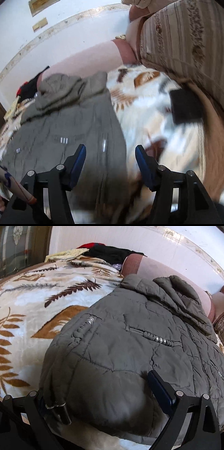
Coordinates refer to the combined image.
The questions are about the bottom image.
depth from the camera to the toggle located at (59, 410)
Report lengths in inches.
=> 2.3 inches
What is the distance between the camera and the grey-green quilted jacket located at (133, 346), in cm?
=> 14.1 centimetres
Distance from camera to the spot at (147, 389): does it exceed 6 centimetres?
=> yes
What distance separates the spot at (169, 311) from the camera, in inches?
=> 11.9 inches
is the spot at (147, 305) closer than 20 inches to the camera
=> yes
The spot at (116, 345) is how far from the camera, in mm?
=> 128 millimetres
